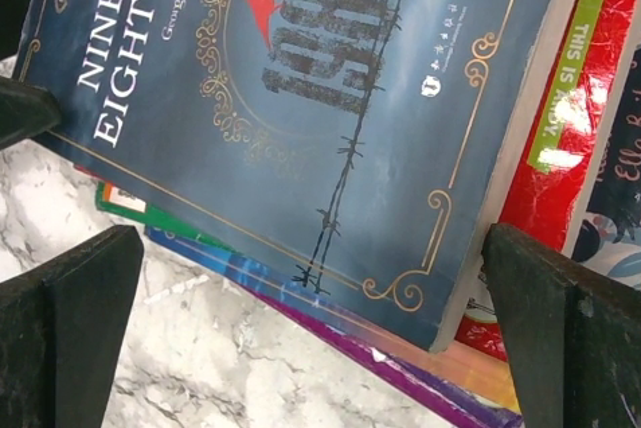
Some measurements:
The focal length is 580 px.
Along the gripper's pointing direction, would the book seen at (285, 3) lie beyond a 1 in advance? Return a boolean. True
Exercise: find the lateral displacement from the fingertips to the book seen at (285, 3). Use a full sentence. I need to move sideways to line up with the book seen at (285, 3), and the move is 0.3 in to the left.
